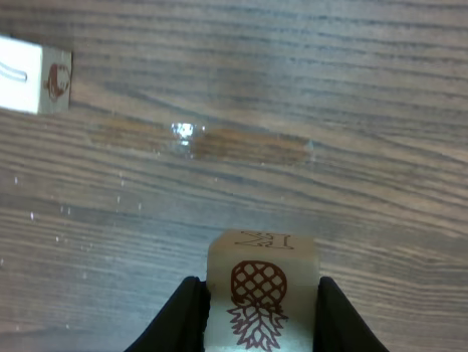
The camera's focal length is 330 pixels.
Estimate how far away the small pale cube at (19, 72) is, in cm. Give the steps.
Real size ≈ 3.0 cm
Edge pixels: (12, 108), (26, 42)
Apparent size = √((26 - 12)² + (108 - 42)²) = 67 px
Depth = focal length · real size / apparent size = 330 · 3.0 / 67 = 14.8 cm
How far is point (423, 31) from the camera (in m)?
0.173
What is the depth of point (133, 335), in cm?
22.1
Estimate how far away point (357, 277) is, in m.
0.215
